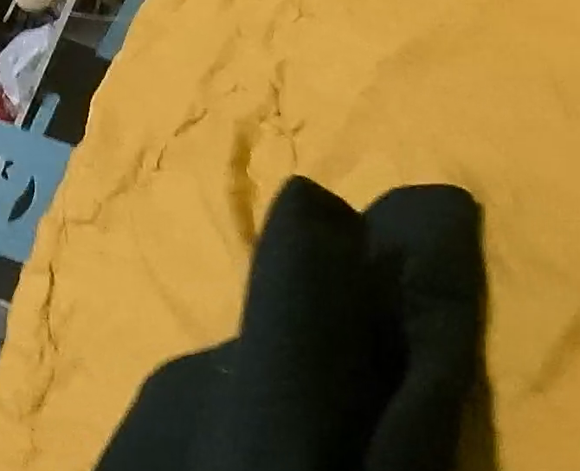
Q1. Can you see whether the spot at pixel (443,74) or the spot at pixel (13,406) is farther from the camera?
A1. spot at pixel (13,406)

Q2. The spot at pixel (116,266) — depth, in metres?
A2. 0.50

Q3. Of the two, the spot at pixel (572,426) and the spot at pixel (414,99), which is closest to the camera?
A3. spot at pixel (572,426)

Q4. Which is the closer of the two, the spot at pixel (19,197) or the spot at pixel (473,124)?
A4. spot at pixel (473,124)

Q5. If you stretched a string from the spot at pixel (414,99) straight to the spot at pixel (19,197), how long would it be, in metres?
A5. 1.66

